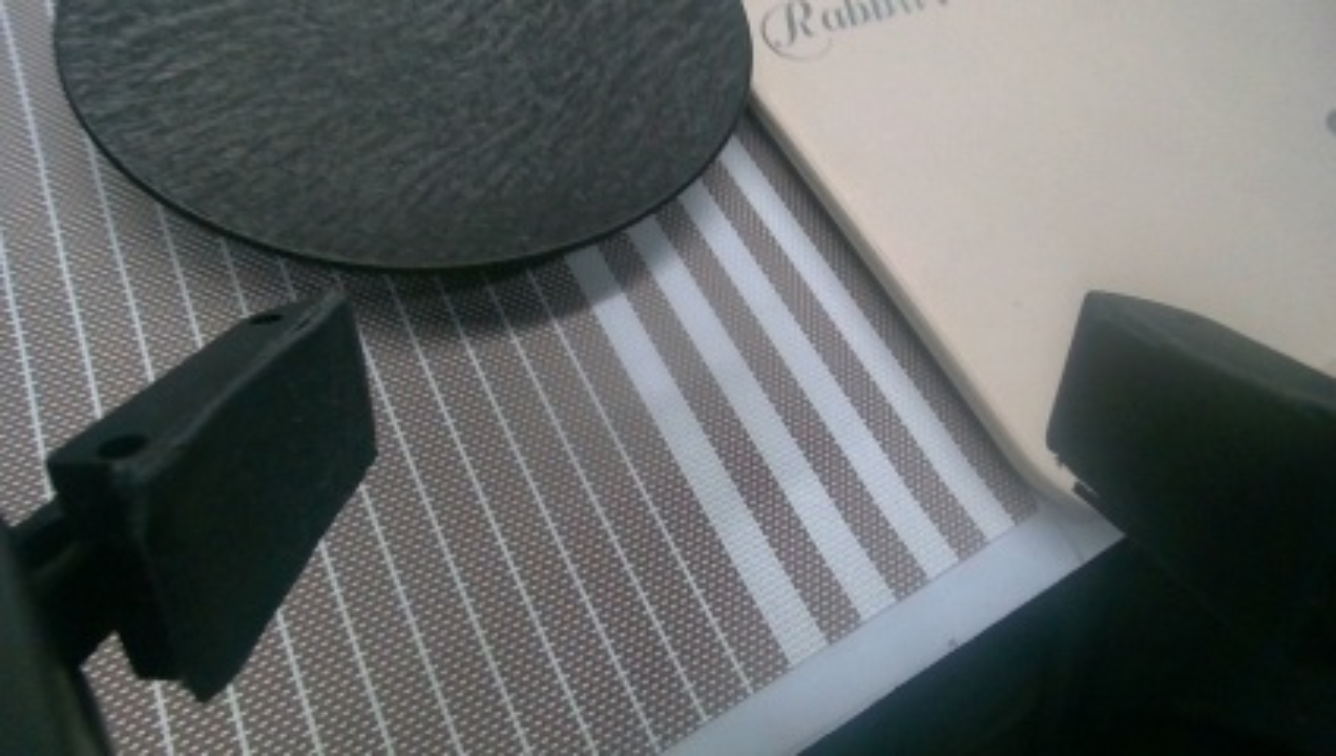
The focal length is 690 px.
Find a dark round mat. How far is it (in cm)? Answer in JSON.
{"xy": [411, 108], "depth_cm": 21.0}
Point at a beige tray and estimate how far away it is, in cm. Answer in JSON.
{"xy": [1076, 174], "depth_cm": 25.9}
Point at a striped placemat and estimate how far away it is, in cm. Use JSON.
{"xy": [521, 537], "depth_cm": 17.0}
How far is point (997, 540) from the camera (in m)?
0.190
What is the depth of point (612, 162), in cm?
20.6
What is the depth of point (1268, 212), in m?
0.265
